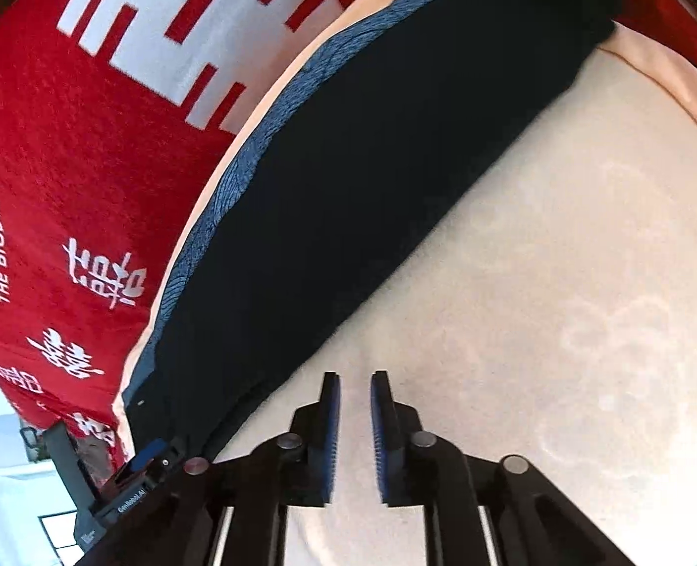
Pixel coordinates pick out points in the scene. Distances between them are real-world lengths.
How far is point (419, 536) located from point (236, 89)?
1.212ft

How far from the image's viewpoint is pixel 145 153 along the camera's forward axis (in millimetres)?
234

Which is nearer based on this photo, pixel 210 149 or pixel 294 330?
pixel 294 330

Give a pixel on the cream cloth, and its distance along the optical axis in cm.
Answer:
(559, 314), 10.4 cm

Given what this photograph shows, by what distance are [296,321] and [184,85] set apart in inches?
8.95

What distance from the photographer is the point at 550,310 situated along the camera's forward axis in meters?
0.11

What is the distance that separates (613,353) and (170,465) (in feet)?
1.01

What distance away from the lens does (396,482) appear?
65mm

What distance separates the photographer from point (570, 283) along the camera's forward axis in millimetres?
103

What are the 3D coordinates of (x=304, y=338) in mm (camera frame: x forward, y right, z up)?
(187, -27, -35)

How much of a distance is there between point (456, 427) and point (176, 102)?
12.62 inches

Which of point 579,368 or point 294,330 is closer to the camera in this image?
point 579,368

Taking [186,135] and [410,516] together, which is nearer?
[410,516]

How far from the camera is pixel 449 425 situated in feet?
0.42

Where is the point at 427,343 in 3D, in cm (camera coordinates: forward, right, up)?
(14.0, 3.8, -2.8)

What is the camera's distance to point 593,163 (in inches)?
3.81

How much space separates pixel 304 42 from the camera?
21.3 cm

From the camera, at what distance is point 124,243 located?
1.013ft
